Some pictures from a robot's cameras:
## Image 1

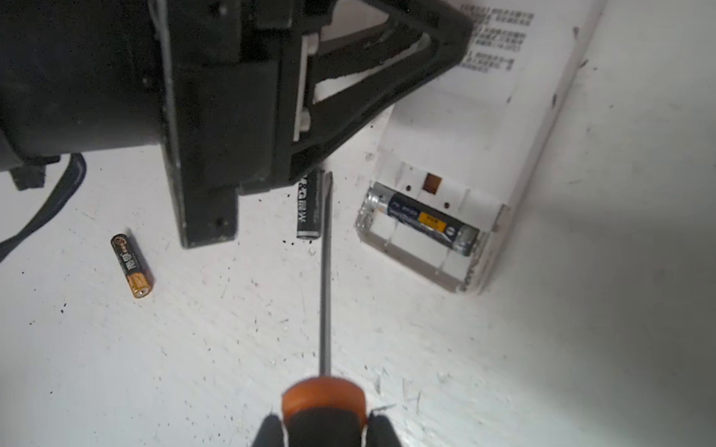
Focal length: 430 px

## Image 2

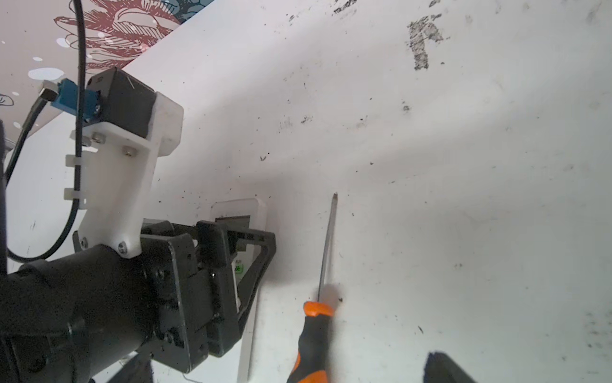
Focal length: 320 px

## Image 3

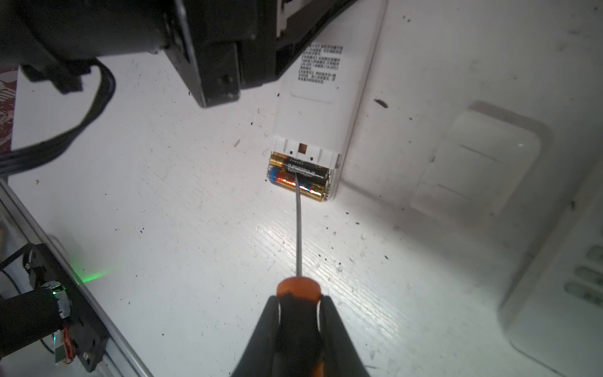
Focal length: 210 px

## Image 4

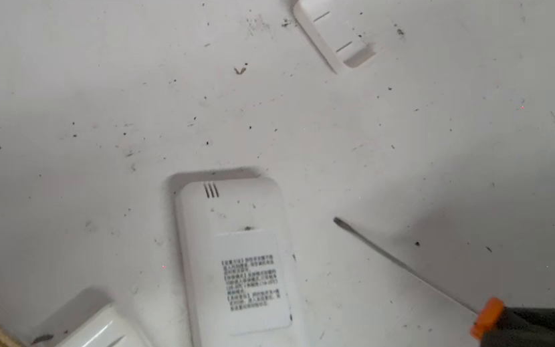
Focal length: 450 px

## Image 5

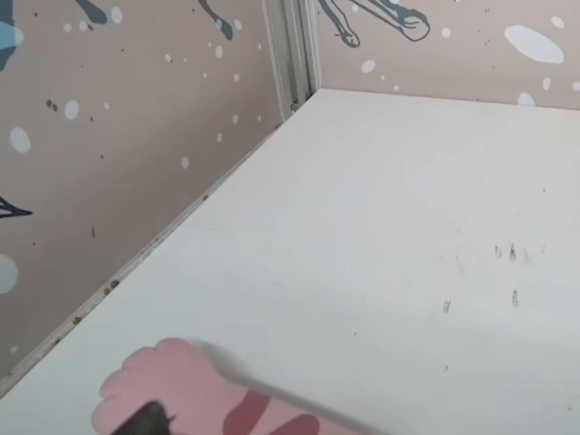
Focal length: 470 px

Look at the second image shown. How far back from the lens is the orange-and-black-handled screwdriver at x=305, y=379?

About 18.5 cm from the camera.

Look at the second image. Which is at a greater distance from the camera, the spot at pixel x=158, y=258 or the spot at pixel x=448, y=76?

That's the spot at pixel x=448, y=76.

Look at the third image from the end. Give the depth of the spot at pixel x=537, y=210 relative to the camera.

Somewhere near 10.9 cm.

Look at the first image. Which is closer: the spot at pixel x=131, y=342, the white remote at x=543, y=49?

It's the white remote at x=543, y=49.

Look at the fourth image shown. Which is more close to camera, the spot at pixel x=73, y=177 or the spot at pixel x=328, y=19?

The spot at pixel x=73, y=177, I think.

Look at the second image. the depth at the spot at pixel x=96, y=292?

Maybe 14.7 cm.

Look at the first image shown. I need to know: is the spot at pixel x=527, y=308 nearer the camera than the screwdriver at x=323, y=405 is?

no

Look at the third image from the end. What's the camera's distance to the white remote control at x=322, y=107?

Roughly 13.0 cm.

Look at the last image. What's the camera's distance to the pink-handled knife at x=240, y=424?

That's 20.7 cm.

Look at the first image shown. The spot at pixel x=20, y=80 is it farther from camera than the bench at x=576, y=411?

no

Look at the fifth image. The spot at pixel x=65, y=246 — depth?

Close to 38.2 cm.

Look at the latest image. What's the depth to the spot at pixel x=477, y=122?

It's roughly 42.2 cm from the lens.

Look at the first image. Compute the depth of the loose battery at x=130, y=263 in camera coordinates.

Depth: 25.1 cm.

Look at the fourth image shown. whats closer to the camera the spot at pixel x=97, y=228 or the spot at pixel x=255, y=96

Pretty sure it's the spot at pixel x=97, y=228.

